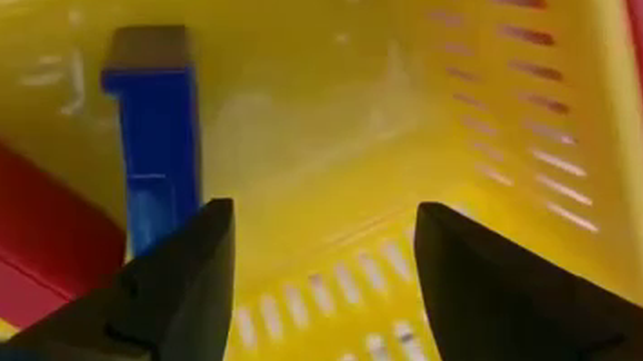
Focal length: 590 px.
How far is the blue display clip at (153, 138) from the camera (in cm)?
10.6
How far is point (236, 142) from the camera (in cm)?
14.6
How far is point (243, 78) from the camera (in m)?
0.141
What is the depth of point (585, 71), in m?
0.095
